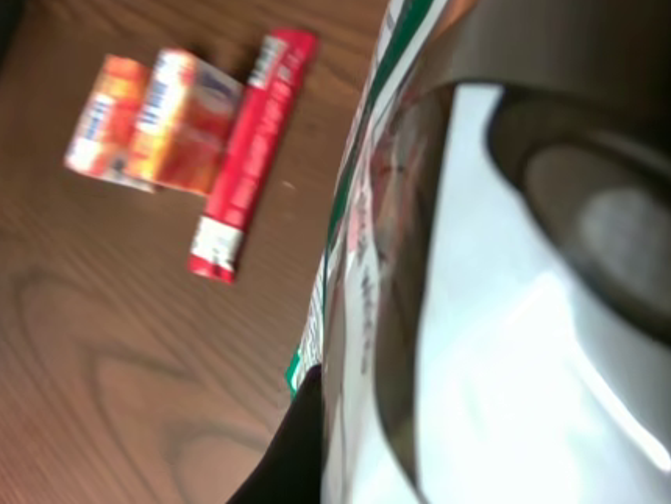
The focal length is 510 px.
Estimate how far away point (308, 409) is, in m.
0.074
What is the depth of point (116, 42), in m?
0.395
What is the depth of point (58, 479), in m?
0.345
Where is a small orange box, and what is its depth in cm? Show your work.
Pixel: (194, 95)
Endpoints: (165, 186), (203, 61)
Apparent span = √((203 - 165)² + (186 - 61)²) = 131 px
Real span ≈ 7.3 cm
Distance from the camera = focal length · real span / apparent span = 510 · 7.3 / 131 = 28.4 cm
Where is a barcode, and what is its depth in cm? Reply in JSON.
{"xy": [275, 44], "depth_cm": 30.4}
